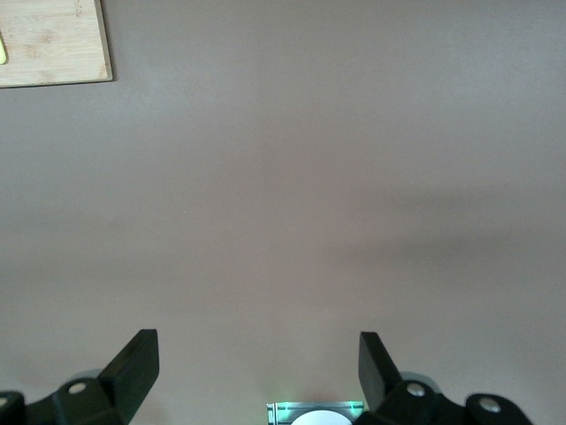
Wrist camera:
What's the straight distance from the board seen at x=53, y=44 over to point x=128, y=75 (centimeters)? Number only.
11.6
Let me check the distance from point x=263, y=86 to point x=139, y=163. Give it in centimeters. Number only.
24.2
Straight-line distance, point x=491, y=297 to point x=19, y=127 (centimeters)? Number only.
86.6
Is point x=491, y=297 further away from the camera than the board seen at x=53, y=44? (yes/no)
Yes
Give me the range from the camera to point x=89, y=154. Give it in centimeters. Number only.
56.5
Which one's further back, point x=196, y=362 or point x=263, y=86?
point x=196, y=362
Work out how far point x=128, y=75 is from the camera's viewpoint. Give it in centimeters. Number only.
53.3
